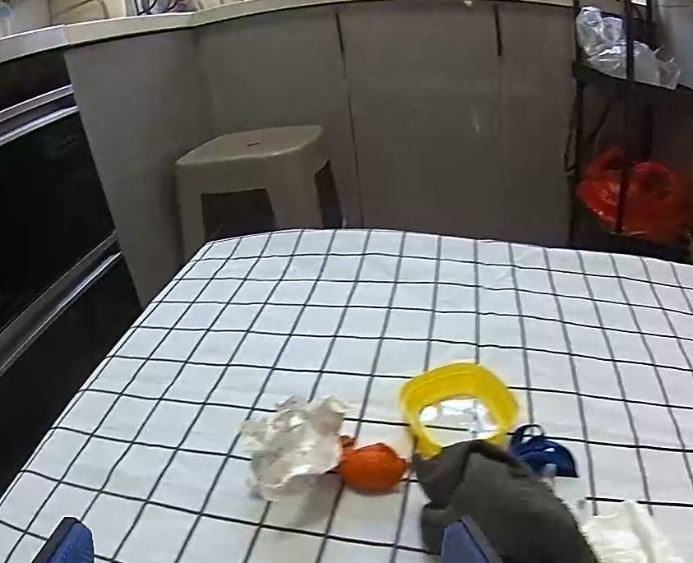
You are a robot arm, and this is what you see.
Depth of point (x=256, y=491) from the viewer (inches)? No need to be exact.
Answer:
11 in or so.
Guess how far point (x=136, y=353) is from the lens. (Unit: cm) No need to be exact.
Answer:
Point (x=136, y=353) sits about 42 cm away.
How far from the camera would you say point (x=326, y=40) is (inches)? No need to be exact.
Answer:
Maybe 43 in.
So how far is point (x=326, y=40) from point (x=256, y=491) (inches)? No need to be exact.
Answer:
About 42 in.
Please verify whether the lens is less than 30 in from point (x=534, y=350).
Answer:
yes
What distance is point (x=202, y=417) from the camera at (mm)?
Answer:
Looks like 338 mm.
